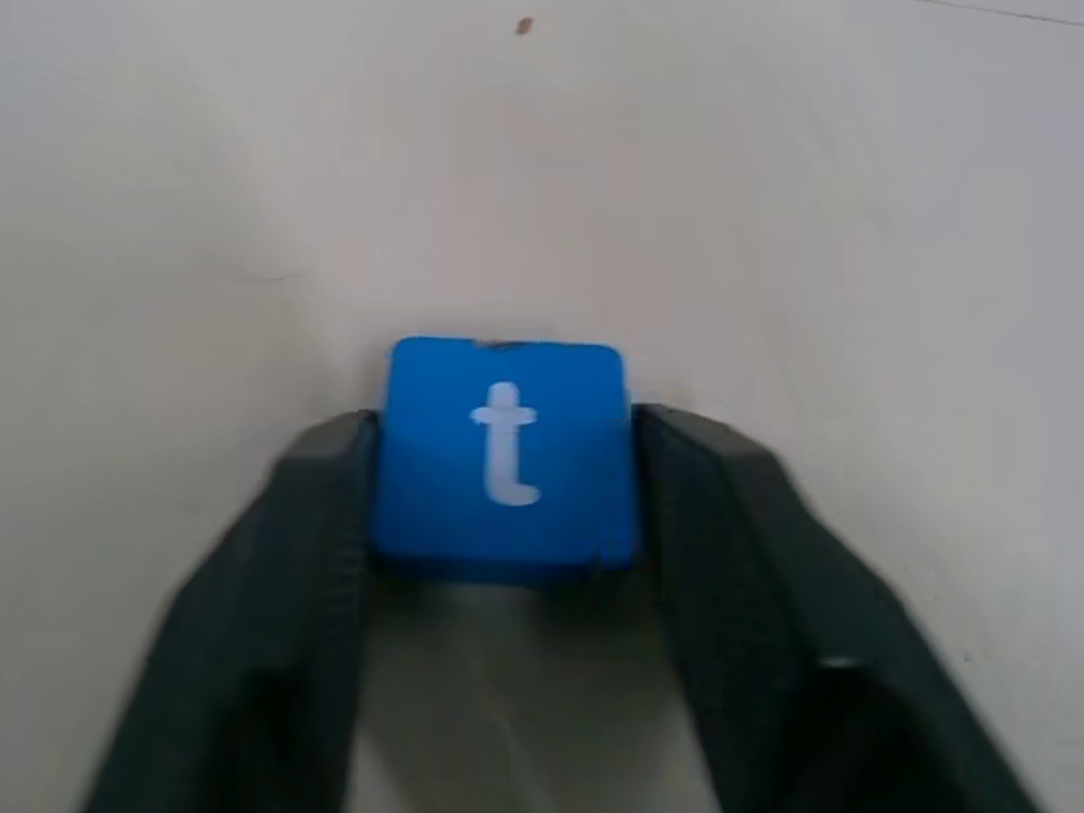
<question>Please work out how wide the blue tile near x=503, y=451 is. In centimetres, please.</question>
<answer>To fit around the blue tile near x=503, y=451, the fingers should spread 3.2cm.</answer>
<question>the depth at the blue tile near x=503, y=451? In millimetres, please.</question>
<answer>Relative to the camera, the blue tile near x=503, y=451 sits at a depth of 96mm.</answer>
